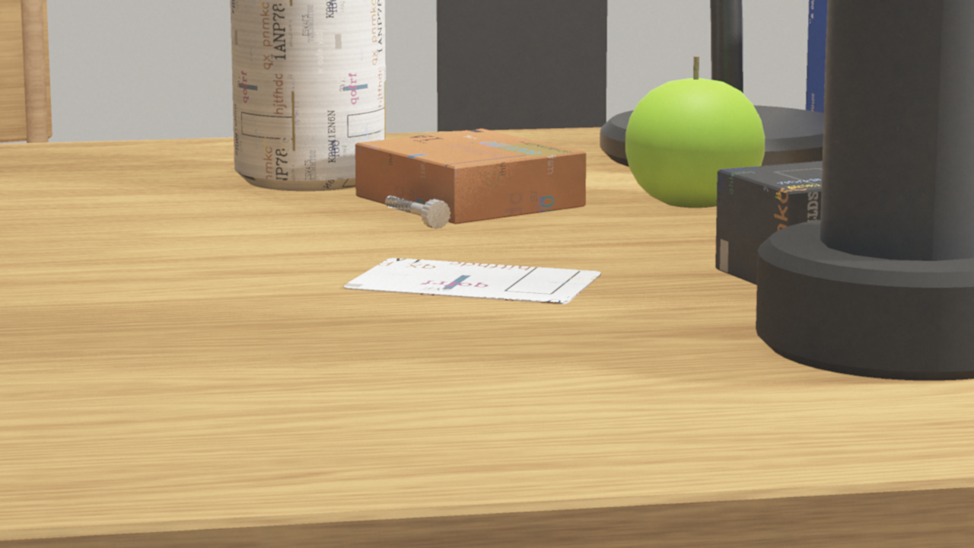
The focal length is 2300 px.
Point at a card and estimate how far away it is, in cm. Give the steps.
Pixel: (475, 281)
Edges: (364, 273), (585, 288)
Span in the image = sqrt((585 - 364)**2 + (288 - 273)**2) = 222 px
Actual span ~ 8.6 cm
Distance from the camera = focal length * actual span / span in the image = 2300 * 8.6 / 222 = 89.1 cm
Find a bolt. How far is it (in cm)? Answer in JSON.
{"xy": [428, 211], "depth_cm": 95.7}
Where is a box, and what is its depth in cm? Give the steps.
Pixel: (472, 173)
Edges: (355, 188), (585, 163)
Span in the image = sqrt((585 - 355)**2 + (188 - 163)**2) = 231 px
Actual span ~ 10.5 cm
Distance from the camera = focal length * actual span / span in the image = 2300 * 10.5 / 231 = 104.5 cm
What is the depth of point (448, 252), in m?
0.92
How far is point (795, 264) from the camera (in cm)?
73.7
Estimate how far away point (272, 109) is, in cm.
103.5
